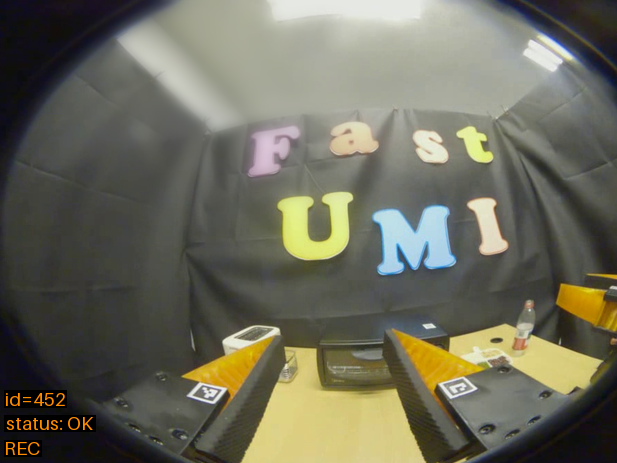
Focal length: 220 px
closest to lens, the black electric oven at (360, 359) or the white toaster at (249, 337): The black electric oven
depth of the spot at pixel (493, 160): 90.5 cm
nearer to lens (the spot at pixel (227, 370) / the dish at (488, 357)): The spot at pixel (227, 370)
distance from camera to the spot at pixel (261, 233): 105.4 cm
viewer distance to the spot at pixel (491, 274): 75.9 cm
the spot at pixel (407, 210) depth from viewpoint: 96.7 cm
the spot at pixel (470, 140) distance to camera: 95.8 cm
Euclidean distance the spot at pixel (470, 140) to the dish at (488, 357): 130.0 cm
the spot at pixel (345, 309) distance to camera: 90.5 cm
